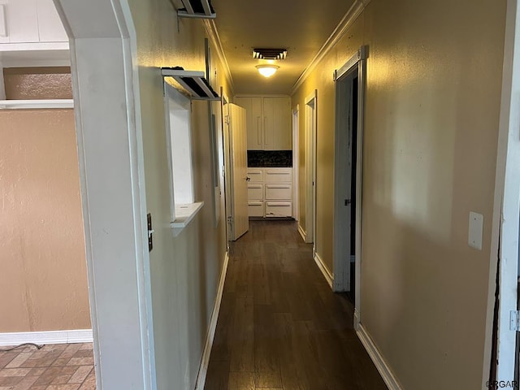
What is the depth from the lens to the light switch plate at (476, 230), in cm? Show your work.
Opposite edges: (476, 212), (474, 248)
Actual span across the view ≈ 12.5 cm
Span in pixels = √((476 − 474)² + (248 − 212)²) = 36 px
Focal length ≈ 330 px
Depth = focal length × actual span ÷ span in pixels = 330 × 12.5 ÷ 36 = 114.6 cm
